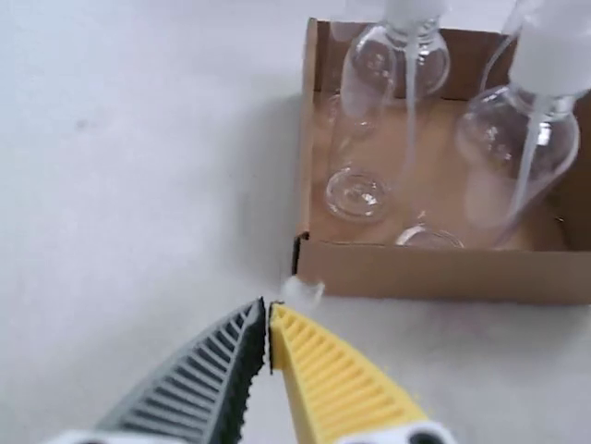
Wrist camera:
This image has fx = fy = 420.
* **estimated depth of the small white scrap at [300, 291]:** 25.1 cm
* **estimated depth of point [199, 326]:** 23.9 cm
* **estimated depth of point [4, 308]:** 24.1 cm
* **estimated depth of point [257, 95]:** 34.3 cm
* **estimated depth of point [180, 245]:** 26.8 cm
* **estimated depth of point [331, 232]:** 28.8 cm
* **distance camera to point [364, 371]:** 9.9 cm
